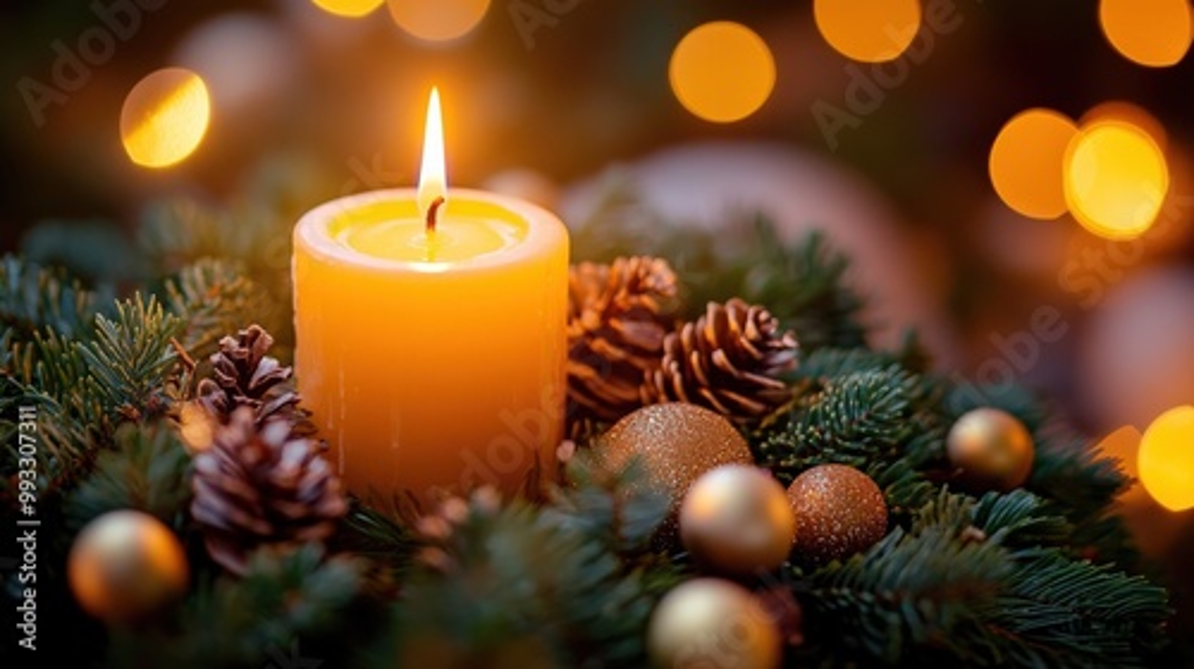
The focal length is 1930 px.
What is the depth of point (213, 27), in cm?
80.8
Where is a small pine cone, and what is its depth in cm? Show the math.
Location: (263, 490)
Opposite edges: (192, 500), (340, 483)
Size in pixels = sqrt((340 - 192)^2 + (500 - 483)^2) = 149 px
Physical size: about 3.4 cm
Distance from the camera = focal length * physical size / size in pixels = 1930 * 3.4 / 149 = 44.0 cm
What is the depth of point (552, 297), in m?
0.500
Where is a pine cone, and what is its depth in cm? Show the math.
Location: (614, 333)
Opposite edges: (593, 419), (636, 256)
Size in pixels = sqrt((636 - 593)^2 + (419 - 256)^2) = 169 px
Physical size: about 4.8 cm
Distance from the camera = focal length * physical size / size in pixels = 1930 * 4.8 / 169 = 54.8 cm
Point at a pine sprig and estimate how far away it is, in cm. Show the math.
Location: (853, 424)
Opposite edges: (758, 450), (930, 414)
Size in pixels = sqrt((930 - 758)^2 + (450 - 414)^2) = 176 px
Physical size: about 4.7 cm
Distance from the camera = focal length * physical size / size in pixels = 1930 * 4.7 / 176 = 51.5 cm
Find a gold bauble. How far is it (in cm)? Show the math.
Location: (674, 447)
Opposite edges: (598, 447), (748, 447)
Size in pixels = 748 - 598 = 150 px
Physical size: about 3.9 cm
Distance from the camera = focal length * physical size / size in pixels = 1930 * 3.9 / 150 = 50.2 cm
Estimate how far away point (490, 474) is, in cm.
49.3
